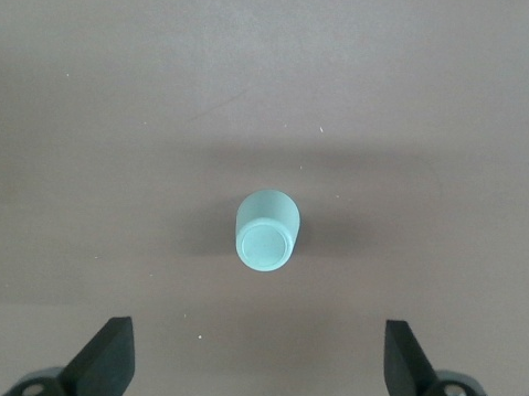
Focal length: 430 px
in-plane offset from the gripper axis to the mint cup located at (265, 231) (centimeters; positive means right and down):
(-1.3, 2.4)
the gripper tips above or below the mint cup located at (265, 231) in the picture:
below
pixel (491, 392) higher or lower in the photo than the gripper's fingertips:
lower
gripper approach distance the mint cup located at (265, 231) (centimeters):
25.2
